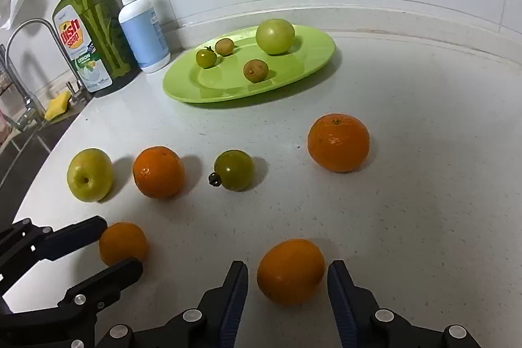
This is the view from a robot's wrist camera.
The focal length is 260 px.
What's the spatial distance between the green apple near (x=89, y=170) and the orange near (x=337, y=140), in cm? About 20 centimeters.
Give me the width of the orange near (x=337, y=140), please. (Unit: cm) About 4 centimeters.
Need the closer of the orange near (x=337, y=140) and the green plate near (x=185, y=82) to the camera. The orange.
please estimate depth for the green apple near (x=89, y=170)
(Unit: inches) About 7 inches.
